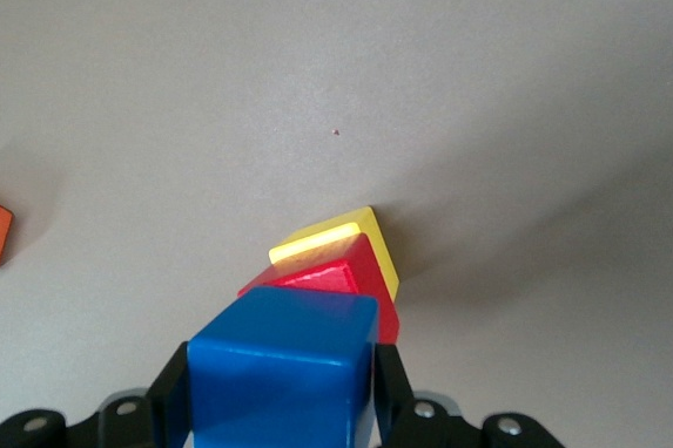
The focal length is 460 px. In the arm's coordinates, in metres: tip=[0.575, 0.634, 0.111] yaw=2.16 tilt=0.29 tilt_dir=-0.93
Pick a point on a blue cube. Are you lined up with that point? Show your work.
Blue cube: pixel (277, 386)
Spot straight below the gripper: (292, 366)
Offset right in the image ≈ 0.008 m (measured parallel to the ground, though from here the point appears left of the landing spot)
Offset up in the image ≈ 0.012 m (measured parallel to the ground, though from here the point appears below the landing spot)
Image right, in the arm's axes = (cos(yaw), sin(yaw)) = (cos(2.16), sin(2.16)) = (-0.556, 0.831)
Image up, in the arm's axes = (-sin(yaw), cos(yaw)) = (-0.831, -0.556)
Move = offset right × image right + offset up × image up = 0.008 × (-0.556, 0.831) + 0.012 × (-0.831, -0.556) = (-0.014, 0.000) m
Target = tip + move = (0.575, 0.634) + (-0.014, 0.000) = (0.561, 0.634) m
Length of the move = √((-0.014)² + 0.000²) = 0.014 m
Lined up (within 0.02 m)? 0.014 < 0.02, so yes
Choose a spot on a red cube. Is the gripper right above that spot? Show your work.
Red cube: pixel (337, 277)
Spot straight below the gripper: (292, 366)
Offset right in the image ≈ 0.013 m
Offset up in the image ≈ 0.029 m
Image right, in the arm's axes = (cos(yaw), sin(yaw)) = (cos(2.16), sin(2.16)) = (-0.556, 0.831)
Image up, in the arm's axes = (-sin(yaw), cos(yaw)) = (-0.831, -0.556)
Move = offset right × image right + offset up × image up = 0.013 × (-0.556, 0.831) + 0.029 × (-0.831, -0.556) = (-0.031, -0.005) m
Target = tip + move = (0.575, 0.634) + (-0.031, -0.005) = (0.544, 0.629) m
Length of the move = √((-0.031)² + (-0.005)²) = 0.031 m
Lined up (within 0.02 m)? 0.031 ≥ 0.02, so no
